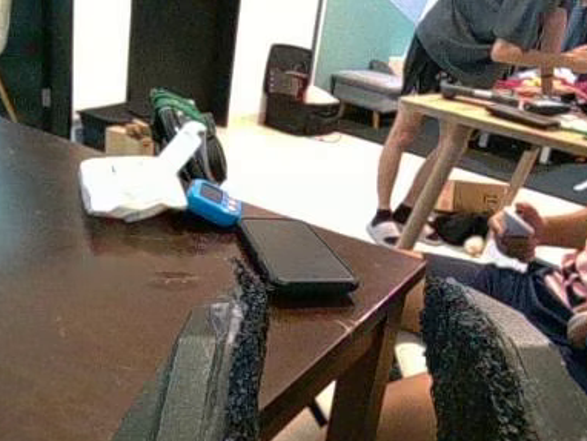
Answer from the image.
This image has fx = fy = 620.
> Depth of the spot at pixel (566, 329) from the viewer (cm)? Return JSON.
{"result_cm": 81.1}
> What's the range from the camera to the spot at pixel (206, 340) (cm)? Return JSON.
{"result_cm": 8.7}
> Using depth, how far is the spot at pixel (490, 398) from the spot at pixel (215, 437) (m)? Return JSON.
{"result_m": 0.035}
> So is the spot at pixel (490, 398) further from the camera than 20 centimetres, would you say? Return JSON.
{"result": false}
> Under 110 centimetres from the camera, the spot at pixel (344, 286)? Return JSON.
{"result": true}
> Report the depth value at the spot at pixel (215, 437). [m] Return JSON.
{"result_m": 0.073}
